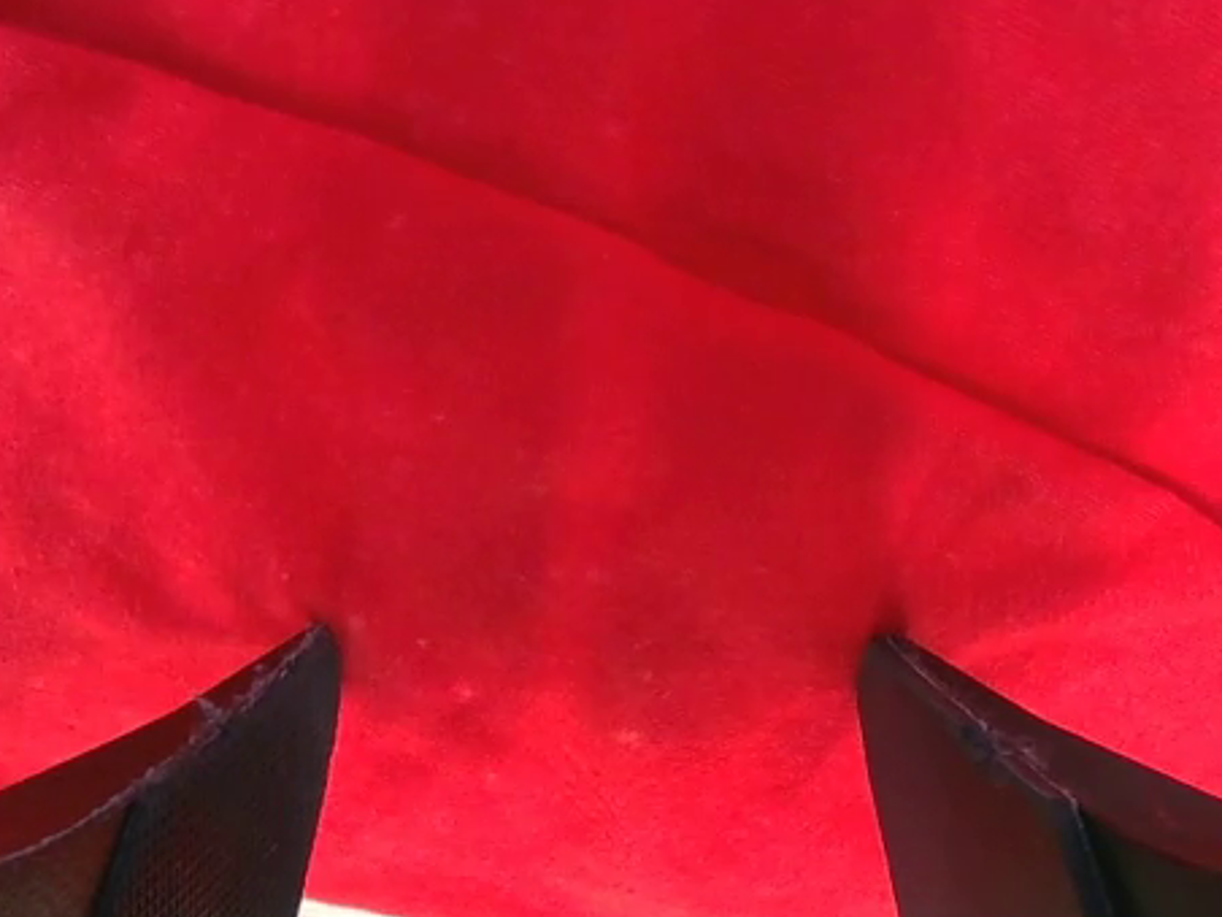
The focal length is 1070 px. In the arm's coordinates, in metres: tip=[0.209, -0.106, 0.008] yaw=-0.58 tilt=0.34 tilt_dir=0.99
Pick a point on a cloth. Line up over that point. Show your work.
Cloth: pixel (615, 296)
Where the gripper would land: (608, 660)
Gap right in the image ~ 0.001 m
Gap up in the image ~ 0.053 m
Image right, in the arm's axes = (cos(yaw), sin(yaw)) = (cos(-0.58), sin(-0.58)) = (0.836, -0.548)
Image up, in the arm's axes = (-sin(yaw), cos(yaw)) = (0.548, 0.836)
Move = gap right * image right + gap up * image up = 0.001 * (0.836, -0.548) + 0.053 * (0.548, 0.836) = (0.030, 0.044) m
Target = tip + move = (0.209, -0.106) + (0.030, 0.044) = (0.239, -0.062) m
Distance to move = sqrt(0.030**2 + 0.044**2) = 0.053 m
Lined up already (within 0.02 m)? 0.053 >= 0.02, so no
